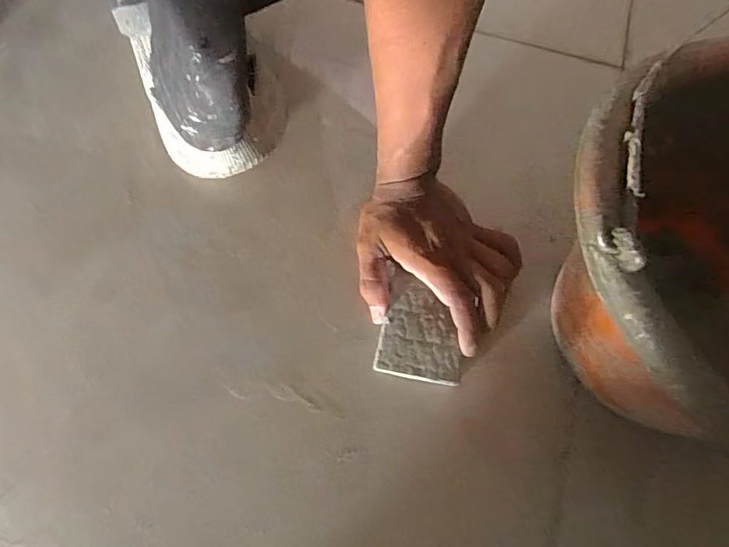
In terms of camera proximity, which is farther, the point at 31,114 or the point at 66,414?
the point at 31,114

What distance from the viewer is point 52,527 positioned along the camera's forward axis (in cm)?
29.0

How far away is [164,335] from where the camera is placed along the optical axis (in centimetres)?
34.8

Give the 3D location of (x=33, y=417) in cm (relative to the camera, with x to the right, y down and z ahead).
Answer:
(-23.4, 10.2, 31.4)

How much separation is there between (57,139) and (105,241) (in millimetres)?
116

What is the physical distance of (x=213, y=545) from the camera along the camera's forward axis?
0.974 feet

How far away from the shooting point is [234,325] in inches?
13.99

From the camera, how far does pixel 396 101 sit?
0.326m

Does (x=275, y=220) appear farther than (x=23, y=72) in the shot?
No

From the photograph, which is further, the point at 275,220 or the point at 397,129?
the point at 275,220

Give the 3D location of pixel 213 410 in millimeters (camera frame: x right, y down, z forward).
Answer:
(-110, 99, 330)

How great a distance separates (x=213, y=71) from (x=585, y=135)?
0.193 m

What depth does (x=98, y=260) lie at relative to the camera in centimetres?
36.3

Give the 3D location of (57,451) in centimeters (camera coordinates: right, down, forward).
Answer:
(-21.2, 12.3, 30.7)

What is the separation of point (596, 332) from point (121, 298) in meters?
0.338

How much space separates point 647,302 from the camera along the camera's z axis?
0.211 metres

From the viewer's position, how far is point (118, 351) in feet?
1.112

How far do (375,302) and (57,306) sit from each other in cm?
24.3

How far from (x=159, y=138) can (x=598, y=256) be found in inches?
14.31

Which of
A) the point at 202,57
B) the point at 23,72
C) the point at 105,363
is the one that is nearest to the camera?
the point at 202,57

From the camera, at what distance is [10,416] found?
31.4 cm

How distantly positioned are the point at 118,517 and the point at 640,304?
0.329m

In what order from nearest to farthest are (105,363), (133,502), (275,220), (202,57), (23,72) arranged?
(202,57) < (133,502) < (105,363) < (275,220) < (23,72)
